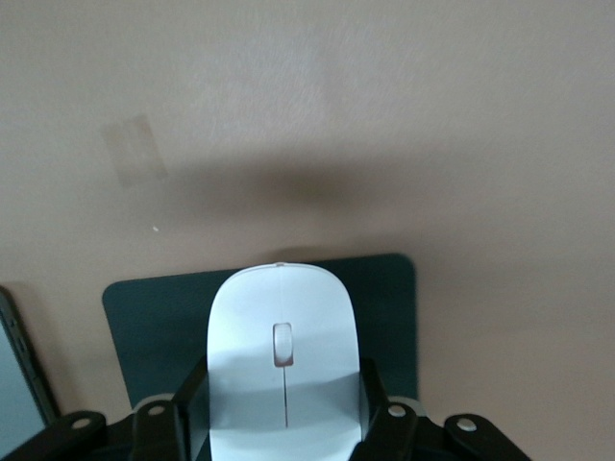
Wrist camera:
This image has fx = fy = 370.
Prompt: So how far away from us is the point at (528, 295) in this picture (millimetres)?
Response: 199 mm

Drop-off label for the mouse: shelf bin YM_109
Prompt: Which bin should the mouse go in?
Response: Shelf bin YM_109

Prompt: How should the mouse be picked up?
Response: Grip it gently by its two long sides, without pressing on the wheel or buttons.

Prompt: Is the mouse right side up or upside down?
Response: The mouse is right side up, with its scroll wheel showing.

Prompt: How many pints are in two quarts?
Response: Four pints

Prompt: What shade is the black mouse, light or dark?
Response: Light

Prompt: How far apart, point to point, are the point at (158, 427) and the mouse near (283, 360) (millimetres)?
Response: 46 mm

